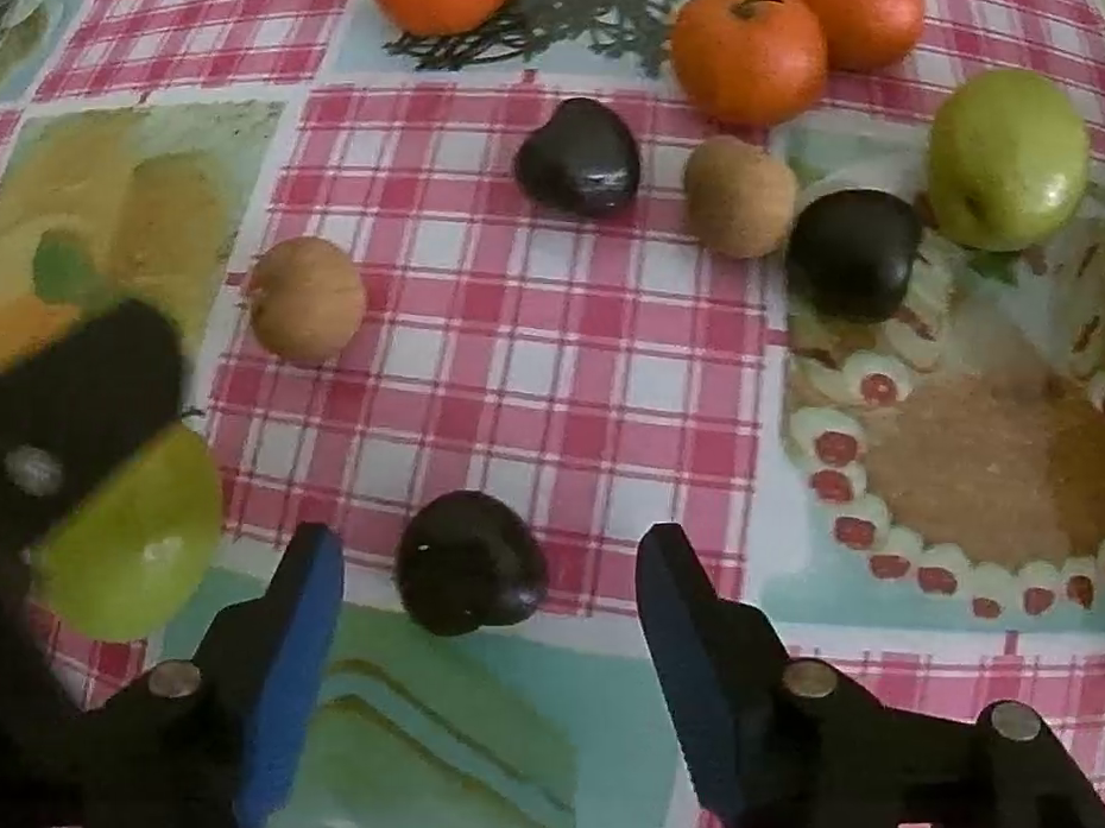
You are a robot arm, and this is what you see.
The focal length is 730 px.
Q1. What's the grasp width for the dark plum seen at [469, 581]? No need to be exact.
A1. 3 centimeters.

Q2. How far away does the dark plum seen at [469, 581] sit from the point where this was shot? No need to be exact.
A2. 12 centimeters.

